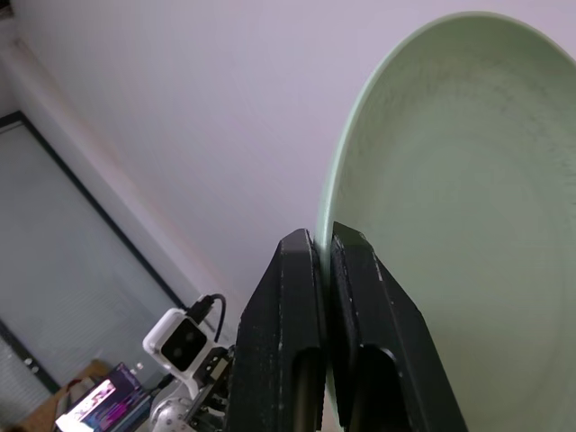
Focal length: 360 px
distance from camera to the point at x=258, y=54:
81.6 centimeters
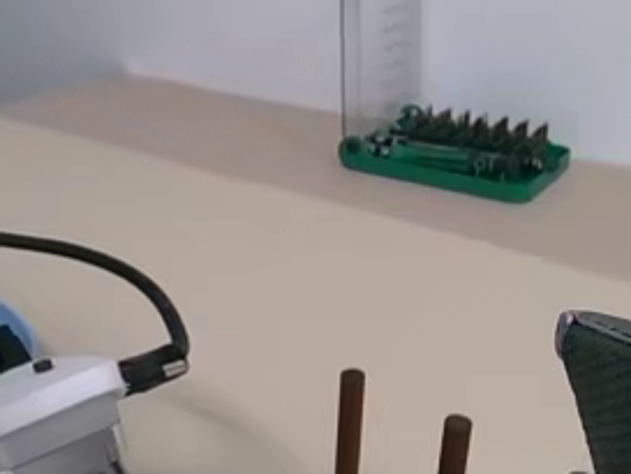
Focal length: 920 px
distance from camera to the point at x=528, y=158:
70.6 centimeters
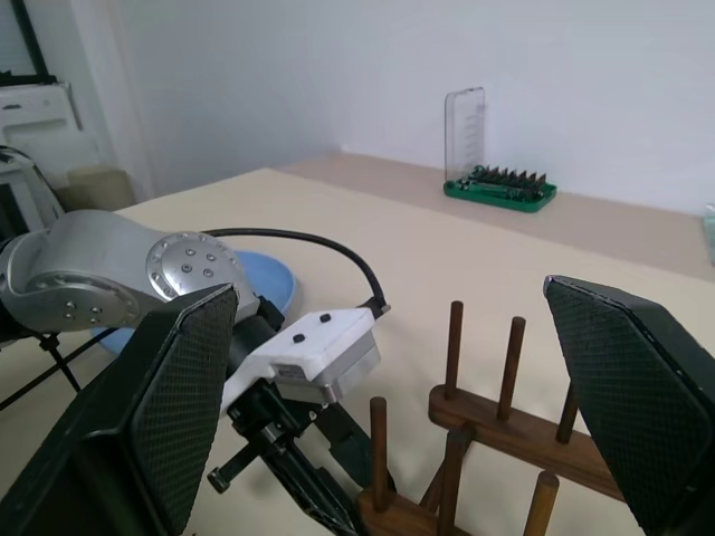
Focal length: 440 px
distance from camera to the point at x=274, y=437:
22.2 centimeters
